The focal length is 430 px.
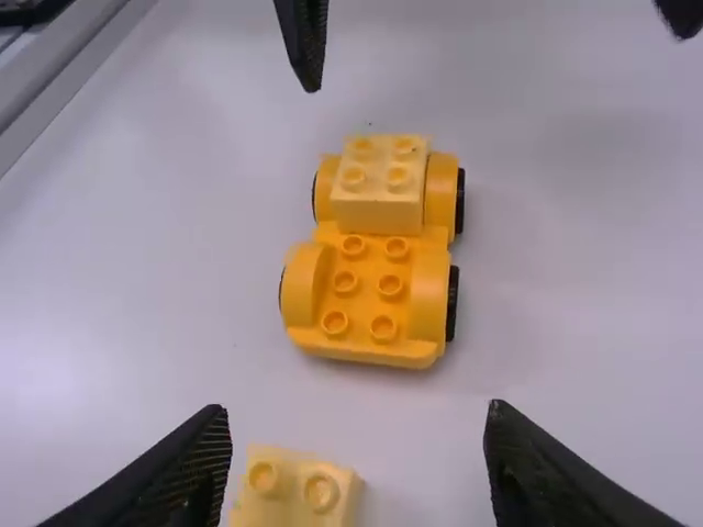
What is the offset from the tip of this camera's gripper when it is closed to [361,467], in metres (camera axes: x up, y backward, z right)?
(-0.029, -0.043, 0.002)

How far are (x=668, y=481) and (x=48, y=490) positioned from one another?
20.0 cm

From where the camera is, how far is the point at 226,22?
33.9 centimetres

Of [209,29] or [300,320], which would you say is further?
[209,29]

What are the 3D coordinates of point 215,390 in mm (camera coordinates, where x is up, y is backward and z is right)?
(-46, -161, -51)

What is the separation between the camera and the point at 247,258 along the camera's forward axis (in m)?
0.195

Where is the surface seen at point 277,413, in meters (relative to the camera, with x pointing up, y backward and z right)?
(-0.051, -0.152, -0.027)

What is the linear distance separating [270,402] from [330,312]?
0.042m

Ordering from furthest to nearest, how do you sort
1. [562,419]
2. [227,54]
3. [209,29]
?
[209,29] > [227,54] > [562,419]

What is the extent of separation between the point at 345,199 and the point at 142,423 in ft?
0.366

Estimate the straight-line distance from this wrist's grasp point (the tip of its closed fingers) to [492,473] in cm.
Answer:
3.0

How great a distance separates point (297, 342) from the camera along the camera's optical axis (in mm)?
145

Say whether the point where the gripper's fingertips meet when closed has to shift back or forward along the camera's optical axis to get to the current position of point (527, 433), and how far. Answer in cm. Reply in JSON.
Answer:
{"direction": "back", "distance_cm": 2.0}

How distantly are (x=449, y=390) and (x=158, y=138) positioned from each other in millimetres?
226

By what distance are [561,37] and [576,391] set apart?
214 mm

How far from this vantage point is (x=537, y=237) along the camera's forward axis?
175mm

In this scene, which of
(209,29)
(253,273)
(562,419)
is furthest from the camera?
(209,29)

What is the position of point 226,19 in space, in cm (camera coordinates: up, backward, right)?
(19.9, -34.1, -10.1)

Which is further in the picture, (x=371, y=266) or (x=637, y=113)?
(x=637, y=113)

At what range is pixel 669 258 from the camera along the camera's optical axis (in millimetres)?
160

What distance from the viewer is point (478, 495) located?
127 millimetres

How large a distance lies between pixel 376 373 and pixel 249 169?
0.134m

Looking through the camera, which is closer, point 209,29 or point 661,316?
point 661,316

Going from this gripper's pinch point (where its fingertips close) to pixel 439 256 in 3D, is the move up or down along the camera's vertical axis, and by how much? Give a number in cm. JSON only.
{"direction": "up", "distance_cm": 3.9}

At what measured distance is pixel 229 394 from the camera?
0.523ft

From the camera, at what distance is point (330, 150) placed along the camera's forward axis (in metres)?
0.228

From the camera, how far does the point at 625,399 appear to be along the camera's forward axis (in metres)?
0.136
